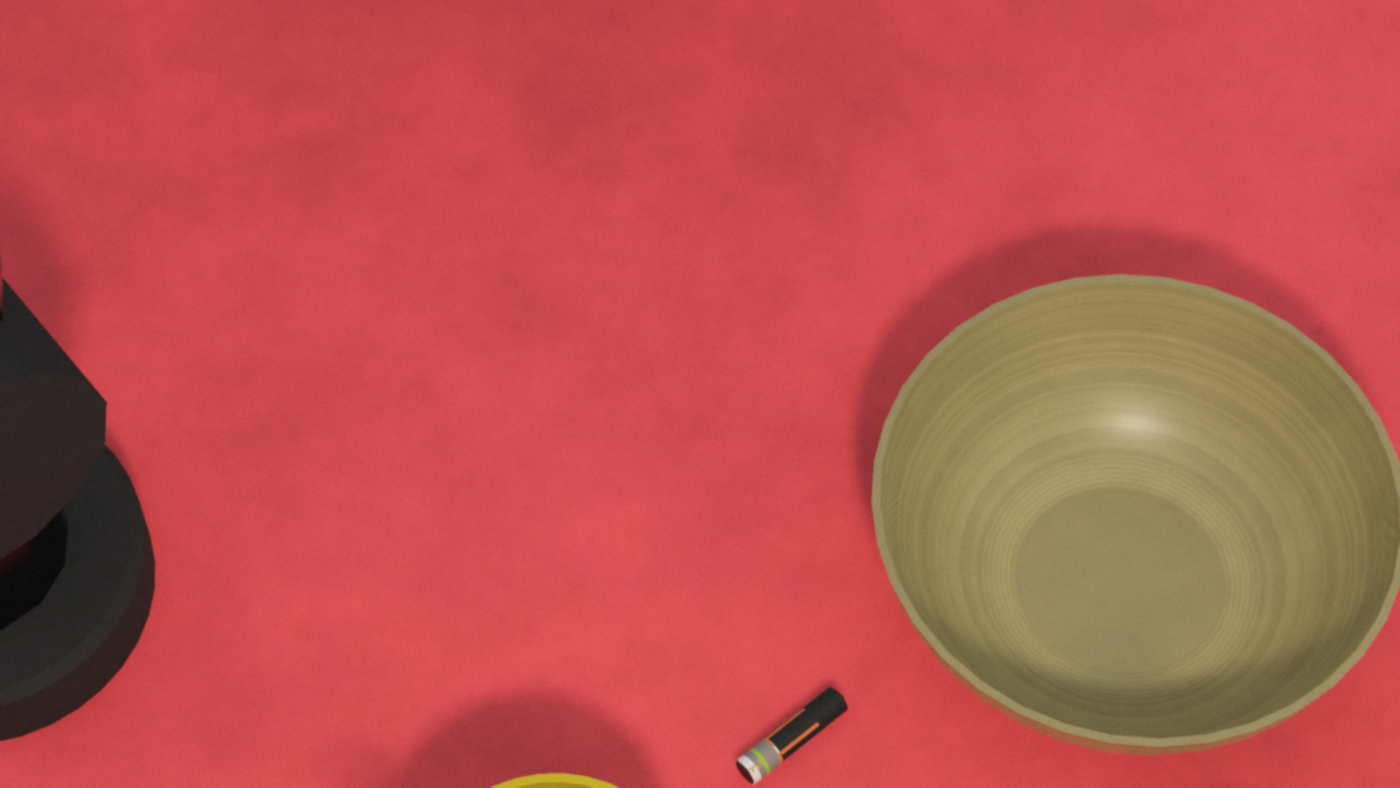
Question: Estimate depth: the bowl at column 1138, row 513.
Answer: 117.9 cm

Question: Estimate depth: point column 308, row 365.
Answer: 121.6 cm

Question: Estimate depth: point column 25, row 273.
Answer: 123.6 cm

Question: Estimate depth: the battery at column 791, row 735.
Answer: 112.8 cm

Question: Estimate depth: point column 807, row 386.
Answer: 121.1 cm

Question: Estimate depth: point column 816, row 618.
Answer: 116.2 cm

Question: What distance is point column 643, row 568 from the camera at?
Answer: 117.2 cm

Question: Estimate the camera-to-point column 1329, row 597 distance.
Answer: 113.8 cm

